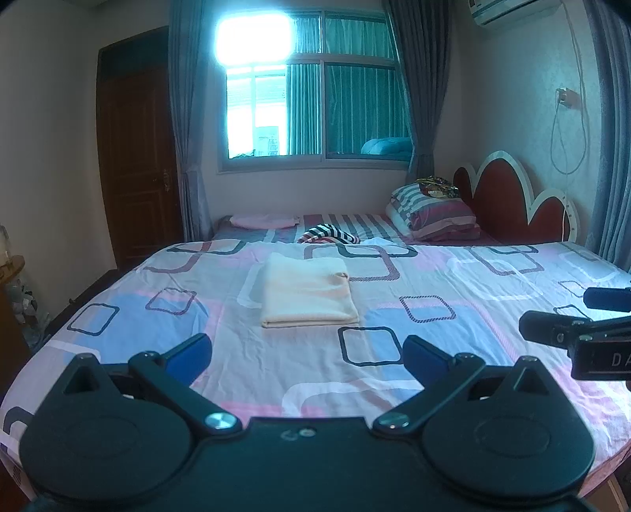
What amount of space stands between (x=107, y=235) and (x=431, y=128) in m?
2.994

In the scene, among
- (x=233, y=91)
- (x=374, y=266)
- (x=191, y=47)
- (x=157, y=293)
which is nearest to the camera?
(x=157, y=293)

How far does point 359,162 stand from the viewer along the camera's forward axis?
224.8 centimetres

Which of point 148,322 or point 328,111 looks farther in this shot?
point 328,111

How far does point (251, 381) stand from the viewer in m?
0.392

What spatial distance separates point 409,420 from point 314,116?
247.0 centimetres

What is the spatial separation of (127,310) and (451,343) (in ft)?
2.049

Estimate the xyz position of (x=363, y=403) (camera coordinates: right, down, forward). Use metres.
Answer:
(0.071, 0.169, 0.343)

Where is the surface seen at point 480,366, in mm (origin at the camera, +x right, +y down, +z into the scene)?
(57, 32, 82)

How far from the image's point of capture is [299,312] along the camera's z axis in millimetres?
518

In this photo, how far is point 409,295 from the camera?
0.615 meters

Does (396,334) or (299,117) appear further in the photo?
(299,117)

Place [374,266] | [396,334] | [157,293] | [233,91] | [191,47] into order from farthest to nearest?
[233,91] > [191,47] > [374,266] > [157,293] > [396,334]

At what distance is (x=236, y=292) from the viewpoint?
25.53 inches

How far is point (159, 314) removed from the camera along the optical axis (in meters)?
0.535

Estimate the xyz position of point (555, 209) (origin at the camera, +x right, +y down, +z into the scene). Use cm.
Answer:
(133.0, -33.3, 113.2)

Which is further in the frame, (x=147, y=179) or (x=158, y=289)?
(x=147, y=179)

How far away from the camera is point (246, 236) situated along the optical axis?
6.186ft

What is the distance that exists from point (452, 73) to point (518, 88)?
2.660ft

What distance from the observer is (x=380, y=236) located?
6.049 ft

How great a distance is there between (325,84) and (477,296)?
6.969ft

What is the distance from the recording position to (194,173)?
208.8 centimetres

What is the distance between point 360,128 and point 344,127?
143 millimetres
